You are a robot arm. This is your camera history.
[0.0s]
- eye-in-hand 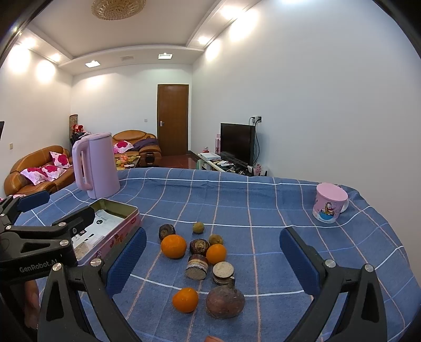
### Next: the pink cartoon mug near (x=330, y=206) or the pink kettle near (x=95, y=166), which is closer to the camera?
the pink cartoon mug

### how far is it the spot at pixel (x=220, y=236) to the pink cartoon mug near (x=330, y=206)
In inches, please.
11.8 inches

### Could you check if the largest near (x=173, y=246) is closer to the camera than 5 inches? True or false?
false

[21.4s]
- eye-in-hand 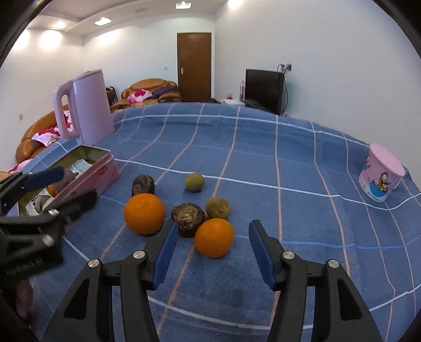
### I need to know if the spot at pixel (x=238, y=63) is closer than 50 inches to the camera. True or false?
false

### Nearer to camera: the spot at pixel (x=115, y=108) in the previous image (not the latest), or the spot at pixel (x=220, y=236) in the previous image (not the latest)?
the spot at pixel (x=220, y=236) in the previous image (not the latest)

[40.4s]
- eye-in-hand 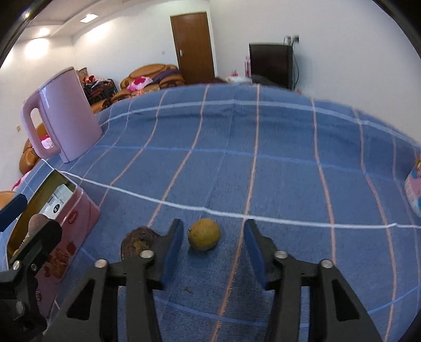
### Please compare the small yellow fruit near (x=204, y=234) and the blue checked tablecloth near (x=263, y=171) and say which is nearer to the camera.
the small yellow fruit

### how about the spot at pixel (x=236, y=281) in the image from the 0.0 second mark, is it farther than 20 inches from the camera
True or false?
false

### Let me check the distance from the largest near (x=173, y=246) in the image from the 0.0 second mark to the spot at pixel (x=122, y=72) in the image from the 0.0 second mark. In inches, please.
188.9 inches

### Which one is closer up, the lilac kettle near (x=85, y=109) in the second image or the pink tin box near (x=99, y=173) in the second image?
the pink tin box

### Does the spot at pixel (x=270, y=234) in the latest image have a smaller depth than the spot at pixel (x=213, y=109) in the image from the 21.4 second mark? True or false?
true

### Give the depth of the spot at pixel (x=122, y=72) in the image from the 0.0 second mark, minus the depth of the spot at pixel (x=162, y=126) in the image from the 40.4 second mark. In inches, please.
112.9 inches

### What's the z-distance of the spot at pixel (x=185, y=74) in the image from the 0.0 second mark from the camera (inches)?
150.6 inches

